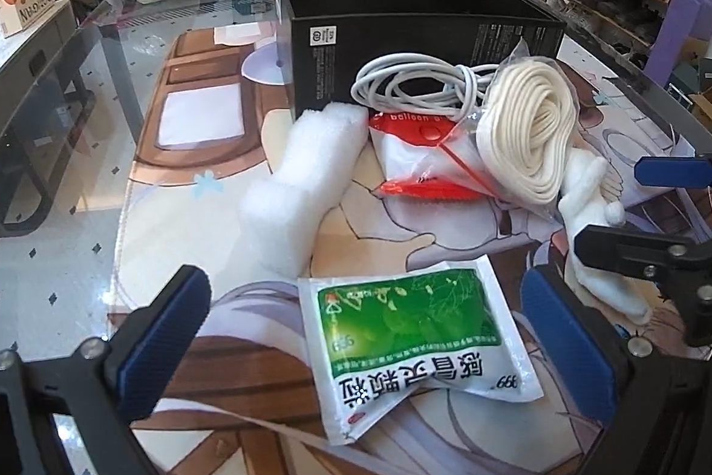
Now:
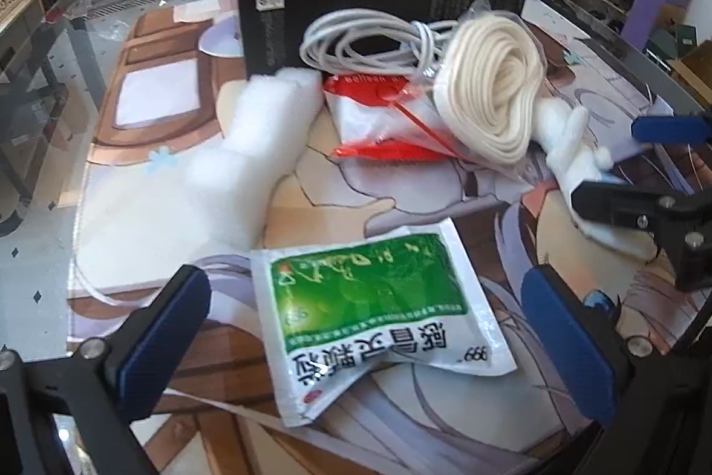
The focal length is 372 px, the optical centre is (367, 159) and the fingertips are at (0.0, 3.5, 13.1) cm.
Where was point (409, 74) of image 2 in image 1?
[451, 114]
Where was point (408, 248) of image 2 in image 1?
[448, 283]
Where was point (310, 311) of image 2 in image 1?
[356, 338]
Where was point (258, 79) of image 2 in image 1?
[311, 115]
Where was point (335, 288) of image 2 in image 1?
[379, 318]
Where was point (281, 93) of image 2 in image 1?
[333, 130]
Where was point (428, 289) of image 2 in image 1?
[465, 322]
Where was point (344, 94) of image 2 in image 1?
[389, 132]
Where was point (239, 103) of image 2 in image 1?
[292, 137]
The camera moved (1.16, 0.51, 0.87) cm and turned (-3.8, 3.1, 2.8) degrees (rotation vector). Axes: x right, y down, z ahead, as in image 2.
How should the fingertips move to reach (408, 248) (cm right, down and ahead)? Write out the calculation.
Same point in image 1: (448, 283)
Lens distortion: too large to triangulate
Depth ≈ 14.2 cm
Right of the camera = (x − centre x) × depth / focal length = (408 − 367) × 14.2 / 372 = 1.6 cm
Down from the camera = (y − centre y) × depth / focal length = (248 − 159) × 14.2 / 372 = 3.4 cm
Offset = (right, down, depth) − fingertips = (1.6, 3.4, 14.2) − (0.0, 3.5, 13.1) = (1.6, -0.1, 1.1) cm
Between the fingers? maybe
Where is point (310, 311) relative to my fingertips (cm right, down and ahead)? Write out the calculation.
Same point in image 1: (356, 338)
Lens distortion: too large to triangulate
Depth ≈ 11.7 cm
Right of the camera ≈ -1.9 cm
Down from the camera ≈ 5.1 cm
Offset = (right, down, depth) − fingertips = (-1.9, 5.1, 11.7) − (0.0, 3.5, 13.1) = (-1.9, 1.6, -1.4) cm
Between the fingers? maybe
